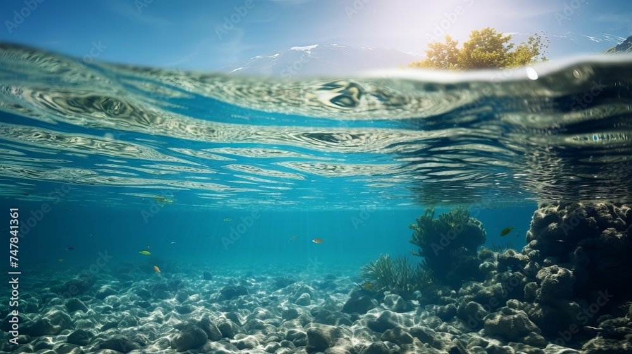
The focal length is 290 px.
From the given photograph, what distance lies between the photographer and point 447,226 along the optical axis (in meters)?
16.7

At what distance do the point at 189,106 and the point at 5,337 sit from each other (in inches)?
487

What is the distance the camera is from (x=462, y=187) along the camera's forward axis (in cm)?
1919

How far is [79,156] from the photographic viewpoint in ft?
51.0

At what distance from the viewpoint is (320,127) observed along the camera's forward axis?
10.2 m

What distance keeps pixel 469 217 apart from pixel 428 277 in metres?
4.35

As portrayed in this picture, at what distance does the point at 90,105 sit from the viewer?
9.20 meters

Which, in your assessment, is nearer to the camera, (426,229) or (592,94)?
(592,94)

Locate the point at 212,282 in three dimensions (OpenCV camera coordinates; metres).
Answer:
(-10.09, 10.28, 28.09)

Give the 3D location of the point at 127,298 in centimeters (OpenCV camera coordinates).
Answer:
(-1282, 825, 1973)

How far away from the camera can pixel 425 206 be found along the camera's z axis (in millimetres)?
36406

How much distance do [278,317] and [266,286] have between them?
33.3ft

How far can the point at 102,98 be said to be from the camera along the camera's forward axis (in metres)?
8.74

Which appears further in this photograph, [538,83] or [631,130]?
[631,130]

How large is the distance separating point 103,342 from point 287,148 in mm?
10106

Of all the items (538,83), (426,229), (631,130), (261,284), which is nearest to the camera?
(538,83)

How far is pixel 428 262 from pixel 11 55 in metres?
19.5

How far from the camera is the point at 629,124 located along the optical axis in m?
8.45

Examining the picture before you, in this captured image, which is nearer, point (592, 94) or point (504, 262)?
point (592, 94)

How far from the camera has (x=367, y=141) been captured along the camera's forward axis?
37.4 feet

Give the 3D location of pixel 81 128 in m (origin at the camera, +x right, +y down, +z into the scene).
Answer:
(-9.14, -1.89, 11.30)

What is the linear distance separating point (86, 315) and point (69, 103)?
39.6 feet

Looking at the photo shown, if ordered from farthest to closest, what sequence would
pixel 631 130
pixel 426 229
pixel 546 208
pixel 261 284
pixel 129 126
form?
1. pixel 261 284
2. pixel 426 229
3. pixel 546 208
4. pixel 129 126
5. pixel 631 130
